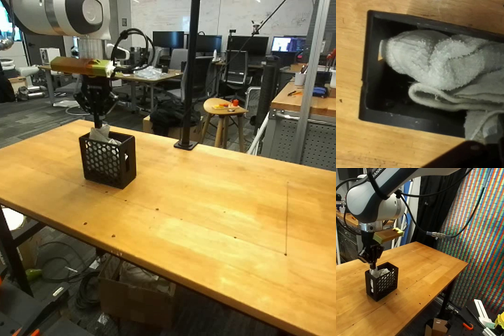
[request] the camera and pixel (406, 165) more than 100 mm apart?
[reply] yes
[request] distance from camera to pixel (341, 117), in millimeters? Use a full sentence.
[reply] Seen from the camera, pixel (341, 117) lies at a depth of 347 mm.
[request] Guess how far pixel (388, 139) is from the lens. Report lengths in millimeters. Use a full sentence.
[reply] From where the picture was taken, pixel (388, 139) is about 347 mm away.
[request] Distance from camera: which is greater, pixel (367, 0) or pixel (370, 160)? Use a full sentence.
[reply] Depth comparison of pixel (367, 0) and pixel (370, 160): the farther is pixel (370, 160).
